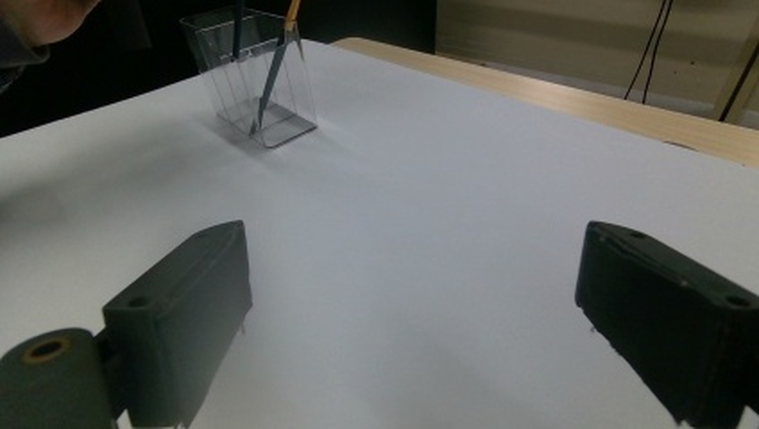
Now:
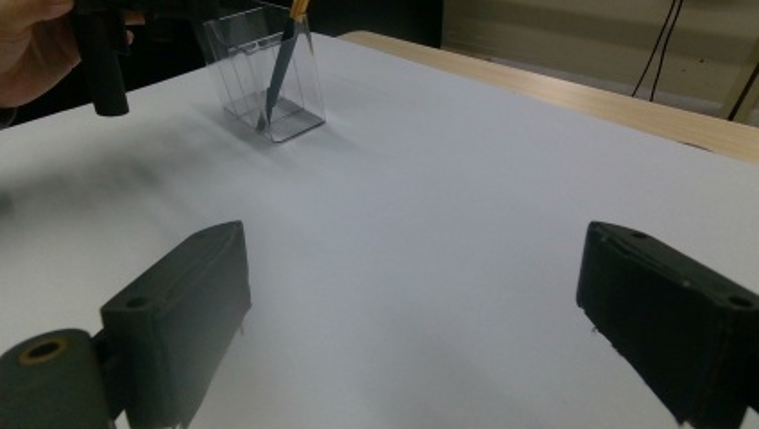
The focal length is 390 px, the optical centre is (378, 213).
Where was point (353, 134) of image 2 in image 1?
[346, 139]
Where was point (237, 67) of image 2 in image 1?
[229, 74]
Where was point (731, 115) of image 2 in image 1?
[722, 116]
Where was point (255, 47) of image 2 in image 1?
[247, 54]
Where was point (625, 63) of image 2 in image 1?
[617, 66]
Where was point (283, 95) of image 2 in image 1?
[276, 101]
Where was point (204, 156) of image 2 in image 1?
[198, 162]
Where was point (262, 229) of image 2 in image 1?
[255, 233]
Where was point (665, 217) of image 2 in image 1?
[652, 215]
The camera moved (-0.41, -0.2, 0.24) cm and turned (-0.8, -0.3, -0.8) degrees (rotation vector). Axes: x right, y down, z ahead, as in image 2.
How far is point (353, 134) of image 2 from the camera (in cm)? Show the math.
Match in image 1: (346, 139)
Lens distortion: small
Without the rotation = (346, 139) rotated by (0.8, 0.3, 0.8) degrees = (349, 133)
Shift in x = 349 - 353 = -4 px, too small to triangulate
Estimated depth: about 36.2 cm
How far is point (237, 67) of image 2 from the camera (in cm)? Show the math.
Match in image 1: (229, 74)
Lens distortion: small
Without the rotation = (229, 74) rotated by (0.8, 0.3, 0.8) degrees = (233, 66)
Shift in x = 233 - 237 = -4 px, too small to triangulate
Estimated depth: about 33.5 cm
